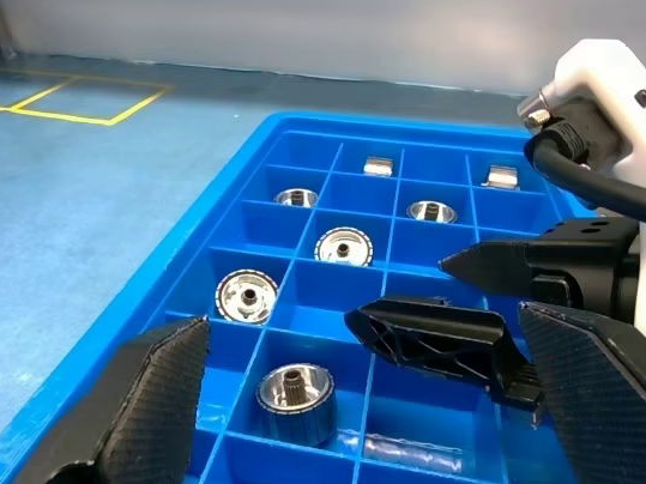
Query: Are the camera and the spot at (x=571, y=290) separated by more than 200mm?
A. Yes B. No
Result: B
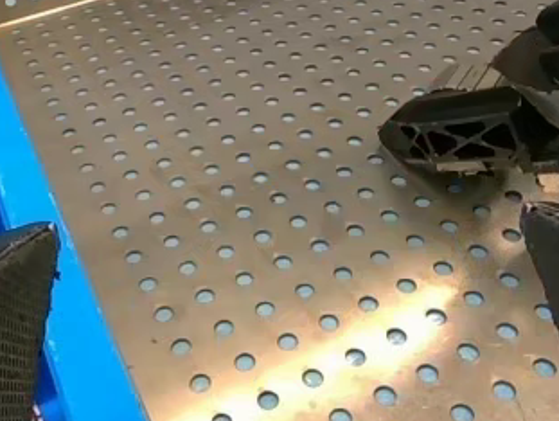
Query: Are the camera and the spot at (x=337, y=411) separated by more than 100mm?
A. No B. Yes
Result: B
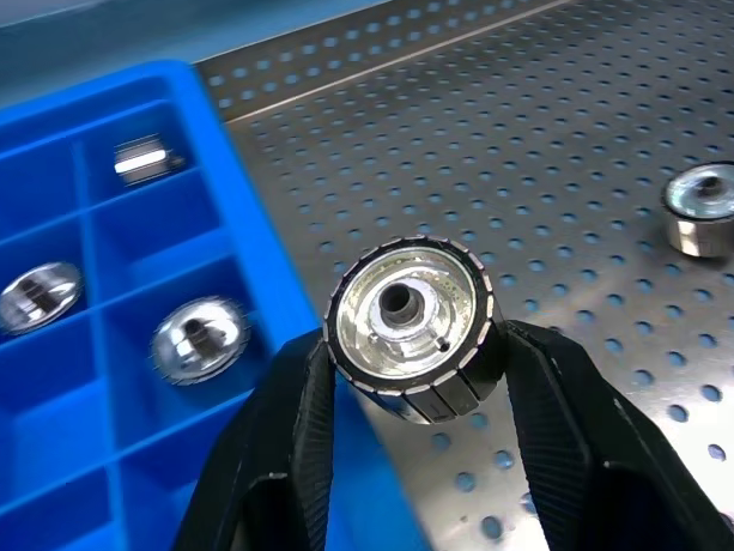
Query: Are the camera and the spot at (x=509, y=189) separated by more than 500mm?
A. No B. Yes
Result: A
